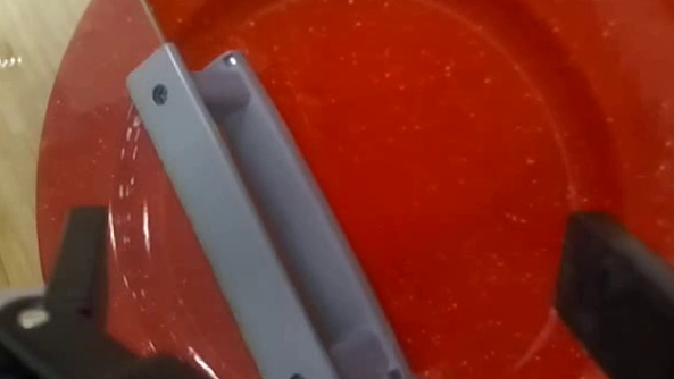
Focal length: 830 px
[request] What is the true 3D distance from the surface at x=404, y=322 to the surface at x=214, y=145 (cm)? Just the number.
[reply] 9.3
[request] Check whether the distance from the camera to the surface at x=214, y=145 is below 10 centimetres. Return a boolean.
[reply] False
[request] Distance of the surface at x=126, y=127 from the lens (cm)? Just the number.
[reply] 33.2
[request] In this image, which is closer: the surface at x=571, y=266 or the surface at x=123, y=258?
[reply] surface at x=571, y=266
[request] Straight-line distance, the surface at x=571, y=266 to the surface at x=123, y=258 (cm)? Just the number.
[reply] 21.2
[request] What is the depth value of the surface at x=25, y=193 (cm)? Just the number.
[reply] 37.0
